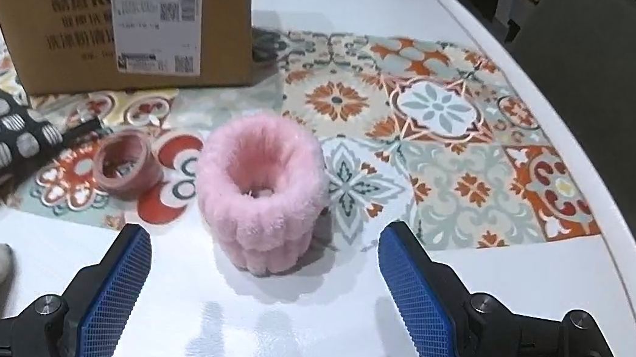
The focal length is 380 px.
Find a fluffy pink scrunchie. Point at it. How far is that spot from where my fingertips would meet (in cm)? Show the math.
Where the fingertips would meet: at (266, 229), depth ≈ 12.9 cm
Fluffy pink scrunchie: at (243, 200), depth ≈ 16.1 cm
Ahead = object depth − fingertip depth = 16.1 − 12.9 = 3.2 cm
Right of the fingertips ≈ -1.0 cm
Down from the fingertips ≈ -0.4 cm
Straight-line distance = √(ahead² + right² + down²) = √(3.2² + (-1.0)² + (-0.4)²) = 3.4 cm
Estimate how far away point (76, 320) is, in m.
0.07
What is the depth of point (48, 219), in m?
0.21
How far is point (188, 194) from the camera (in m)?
0.23
